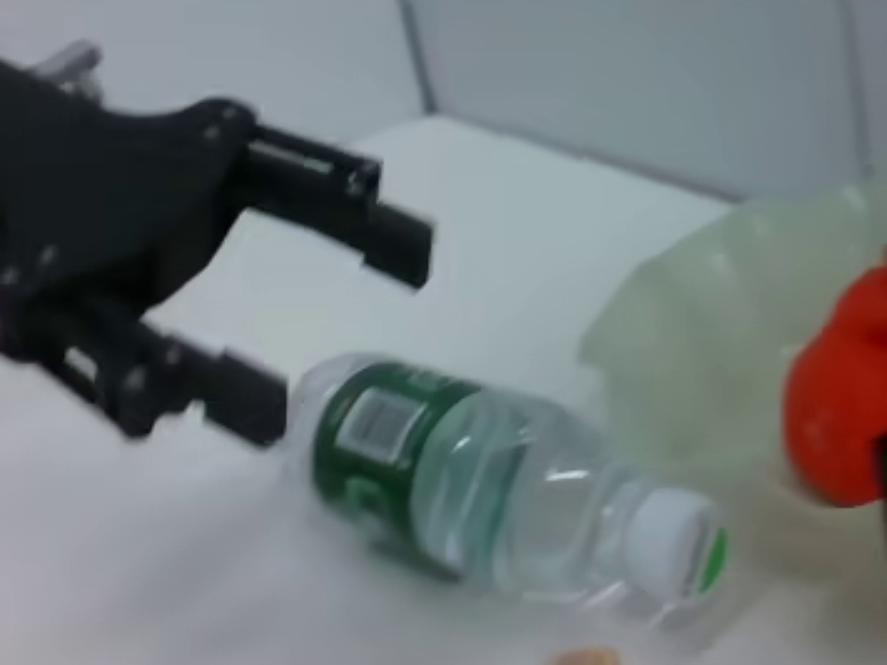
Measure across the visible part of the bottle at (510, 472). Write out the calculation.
Actual size ~ 6.4 cm
Edges: (482, 587), (531, 394)
Size in pixels = sqrt((531 - 482)**2 + (587 - 394)**2) = 199 px
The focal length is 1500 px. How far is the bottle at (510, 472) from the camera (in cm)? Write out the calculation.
Distance = focal length * actual size / size in pixels = 1500 * 6.4 / 199 = 48.2 cm
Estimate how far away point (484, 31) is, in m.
0.915
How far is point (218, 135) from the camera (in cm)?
42.3
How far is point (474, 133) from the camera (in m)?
0.957
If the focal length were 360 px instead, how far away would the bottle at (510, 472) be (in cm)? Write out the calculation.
Distance = focal length * actual size / size in pixels = 360 * 6.4 / 199 = 11.6 cm
